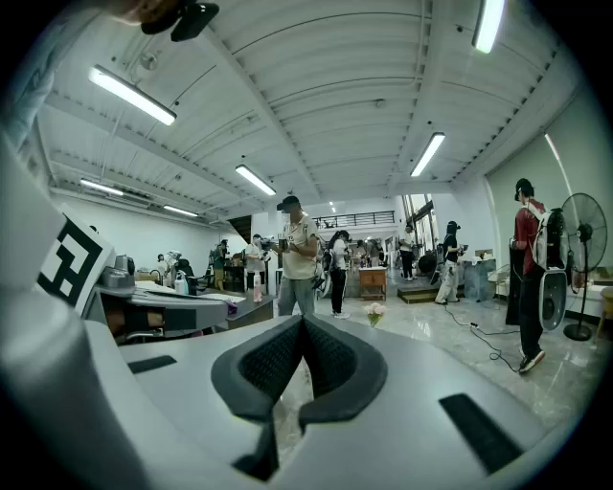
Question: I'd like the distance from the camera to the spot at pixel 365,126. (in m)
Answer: 1.62 m

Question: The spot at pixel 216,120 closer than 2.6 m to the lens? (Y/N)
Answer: Y

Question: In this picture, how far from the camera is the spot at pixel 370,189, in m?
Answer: 3.50 m

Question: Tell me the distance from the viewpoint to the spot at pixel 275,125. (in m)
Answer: 1.49 m

